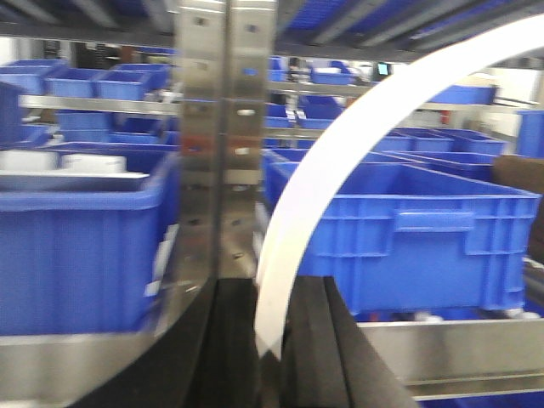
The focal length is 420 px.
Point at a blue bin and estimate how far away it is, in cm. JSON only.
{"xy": [80, 246], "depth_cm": 45.0}
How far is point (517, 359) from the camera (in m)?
0.578
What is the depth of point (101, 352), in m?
0.456
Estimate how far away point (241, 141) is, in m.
0.554
